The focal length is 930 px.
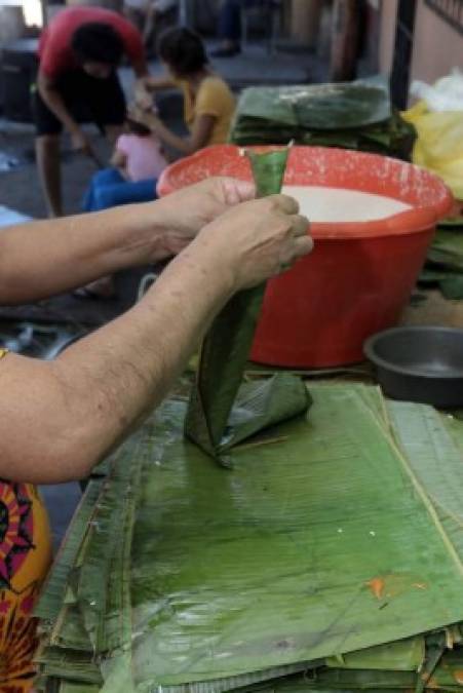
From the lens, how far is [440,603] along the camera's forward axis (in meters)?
1.28

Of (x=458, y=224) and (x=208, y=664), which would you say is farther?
(x=458, y=224)

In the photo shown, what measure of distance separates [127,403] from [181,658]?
35cm

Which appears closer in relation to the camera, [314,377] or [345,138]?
[314,377]

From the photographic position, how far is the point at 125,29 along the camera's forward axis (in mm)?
6109

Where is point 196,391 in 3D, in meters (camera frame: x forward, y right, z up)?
(1.75, -0.07, -0.08)

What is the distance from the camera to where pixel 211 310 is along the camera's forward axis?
1.38m

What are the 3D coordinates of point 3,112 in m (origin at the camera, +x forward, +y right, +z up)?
(10.08, -2.48, 2.54)

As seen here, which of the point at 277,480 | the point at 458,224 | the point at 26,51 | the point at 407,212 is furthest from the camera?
the point at 26,51

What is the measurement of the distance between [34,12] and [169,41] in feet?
21.7

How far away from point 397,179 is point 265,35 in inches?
456

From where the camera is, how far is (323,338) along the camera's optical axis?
2.08 metres

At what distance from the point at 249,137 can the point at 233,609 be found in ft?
7.02

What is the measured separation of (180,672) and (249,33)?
1291cm

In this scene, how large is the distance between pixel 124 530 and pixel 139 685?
33cm

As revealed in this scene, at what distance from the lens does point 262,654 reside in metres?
1.24

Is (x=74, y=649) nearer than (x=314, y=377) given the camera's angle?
Yes

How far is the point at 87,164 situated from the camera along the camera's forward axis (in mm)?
8227

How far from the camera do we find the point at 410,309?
2418 millimetres

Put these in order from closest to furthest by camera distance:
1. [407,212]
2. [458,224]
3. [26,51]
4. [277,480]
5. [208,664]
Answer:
[208,664] → [277,480] → [407,212] → [458,224] → [26,51]

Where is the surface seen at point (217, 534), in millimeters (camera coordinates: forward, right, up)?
(1477, -23, -299)

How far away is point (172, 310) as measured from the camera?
1.31 meters

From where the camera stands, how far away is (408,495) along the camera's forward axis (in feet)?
5.06
